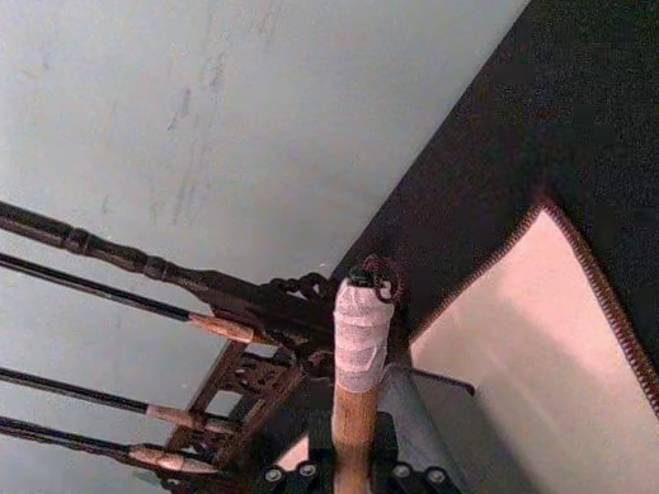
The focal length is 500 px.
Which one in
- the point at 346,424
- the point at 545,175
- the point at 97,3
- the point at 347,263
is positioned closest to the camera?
the point at 346,424

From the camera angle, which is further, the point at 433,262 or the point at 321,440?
the point at 433,262

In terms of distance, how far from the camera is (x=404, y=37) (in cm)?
34.7

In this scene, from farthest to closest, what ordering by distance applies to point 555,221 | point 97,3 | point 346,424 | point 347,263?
point 347,263, point 97,3, point 555,221, point 346,424

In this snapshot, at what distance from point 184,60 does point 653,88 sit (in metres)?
0.286

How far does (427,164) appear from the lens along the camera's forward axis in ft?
1.259

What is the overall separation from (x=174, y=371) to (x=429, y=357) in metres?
0.441

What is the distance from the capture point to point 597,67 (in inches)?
9.71

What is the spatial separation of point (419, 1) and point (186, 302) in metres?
0.373

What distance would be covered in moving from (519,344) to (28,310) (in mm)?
529

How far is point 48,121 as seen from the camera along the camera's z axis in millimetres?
387

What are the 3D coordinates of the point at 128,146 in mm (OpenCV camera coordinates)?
(-161, -80, 403)

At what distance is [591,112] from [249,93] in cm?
23.2

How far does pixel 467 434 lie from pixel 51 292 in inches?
18.88

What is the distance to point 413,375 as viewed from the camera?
23.0 cm

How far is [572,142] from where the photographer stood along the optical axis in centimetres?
24.6

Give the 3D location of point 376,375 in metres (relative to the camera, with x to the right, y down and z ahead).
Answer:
(0.012, 0.034, 0.131)

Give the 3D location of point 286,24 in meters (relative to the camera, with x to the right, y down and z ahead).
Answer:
(-0.029, -0.149, 0.340)

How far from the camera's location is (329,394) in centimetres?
39.8

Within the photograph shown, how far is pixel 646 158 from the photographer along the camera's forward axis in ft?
0.666

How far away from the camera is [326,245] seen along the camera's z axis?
18.95 inches

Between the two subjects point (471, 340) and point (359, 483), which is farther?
point (471, 340)

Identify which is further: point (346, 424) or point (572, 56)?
point (572, 56)
